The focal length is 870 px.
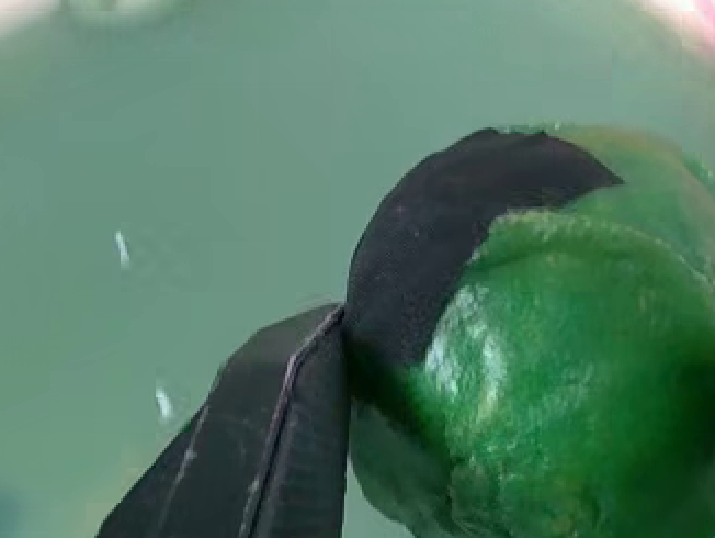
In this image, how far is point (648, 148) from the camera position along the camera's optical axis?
0.343 feet

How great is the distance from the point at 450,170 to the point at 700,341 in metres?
0.035

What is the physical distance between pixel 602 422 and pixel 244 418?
0.112 ft

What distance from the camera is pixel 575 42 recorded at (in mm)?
203

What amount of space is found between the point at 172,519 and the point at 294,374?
1.9 cm

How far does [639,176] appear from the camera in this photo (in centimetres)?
9.9

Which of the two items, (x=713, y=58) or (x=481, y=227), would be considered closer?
(x=481, y=227)

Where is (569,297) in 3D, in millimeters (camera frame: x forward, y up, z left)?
(84, -3, -21)

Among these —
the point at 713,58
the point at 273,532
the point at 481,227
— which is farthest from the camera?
the point at 713,58

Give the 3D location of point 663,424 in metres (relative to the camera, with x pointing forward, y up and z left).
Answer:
(0.084, -0.016, -0.031)

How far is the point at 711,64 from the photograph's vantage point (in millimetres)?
191

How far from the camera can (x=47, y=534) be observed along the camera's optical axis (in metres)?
0.162

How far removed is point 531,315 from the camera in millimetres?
84

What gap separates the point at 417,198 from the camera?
0.101m

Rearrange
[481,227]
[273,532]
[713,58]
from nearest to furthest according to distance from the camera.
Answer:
[273,532], [481,227], [713,58]

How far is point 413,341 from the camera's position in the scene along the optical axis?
9.0 cm

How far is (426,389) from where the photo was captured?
0.088 metres

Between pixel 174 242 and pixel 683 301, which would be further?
pixel 174 242

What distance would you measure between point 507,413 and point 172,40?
0.174 meters

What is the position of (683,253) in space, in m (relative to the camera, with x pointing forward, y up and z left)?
(0.094, 0.002, -0.037)

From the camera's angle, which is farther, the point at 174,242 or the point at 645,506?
the point at 174,242

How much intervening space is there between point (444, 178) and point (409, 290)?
0.016m
